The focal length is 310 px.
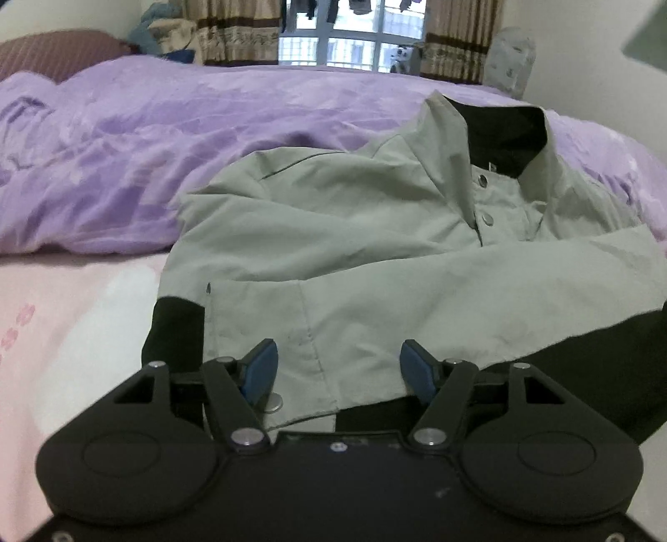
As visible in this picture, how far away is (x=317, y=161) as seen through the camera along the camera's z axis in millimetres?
230

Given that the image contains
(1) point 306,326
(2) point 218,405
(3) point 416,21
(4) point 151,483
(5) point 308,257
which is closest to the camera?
(4) point 151,483

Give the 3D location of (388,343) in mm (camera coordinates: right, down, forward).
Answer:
(25, 39, 150)

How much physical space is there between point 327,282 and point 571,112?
1934 mm

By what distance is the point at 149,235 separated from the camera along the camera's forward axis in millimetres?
211

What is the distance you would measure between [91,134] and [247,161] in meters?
0.295

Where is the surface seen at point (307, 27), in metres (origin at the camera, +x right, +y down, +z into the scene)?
(-0.315, -2.449, 2.430)

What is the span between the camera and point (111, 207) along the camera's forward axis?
20.1cm

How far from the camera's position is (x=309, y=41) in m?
2.590

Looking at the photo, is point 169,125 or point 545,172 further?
point 169,125

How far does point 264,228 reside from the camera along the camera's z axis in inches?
7.67

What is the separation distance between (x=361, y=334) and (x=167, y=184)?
19.8cm

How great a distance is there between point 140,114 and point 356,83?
32.0 centimetres

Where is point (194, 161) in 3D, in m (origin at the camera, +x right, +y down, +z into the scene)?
(-0.124, -0.090, 0.233)

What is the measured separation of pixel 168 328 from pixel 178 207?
97mm

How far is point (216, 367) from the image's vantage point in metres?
0.088

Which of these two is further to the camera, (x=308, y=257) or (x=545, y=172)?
(x=545, y=172)

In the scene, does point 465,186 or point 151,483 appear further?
point 465,186

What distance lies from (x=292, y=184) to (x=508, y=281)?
0.558ft

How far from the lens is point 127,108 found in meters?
0.331

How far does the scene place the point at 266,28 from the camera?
1.466 metres

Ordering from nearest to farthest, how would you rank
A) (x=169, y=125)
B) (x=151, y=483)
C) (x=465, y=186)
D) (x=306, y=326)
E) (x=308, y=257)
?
(x=151, y=483) → (x=306, y=326) → (x=308, y=257) → (x=465, y=186) → (x=169, y=125)

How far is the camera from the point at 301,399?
130 mm
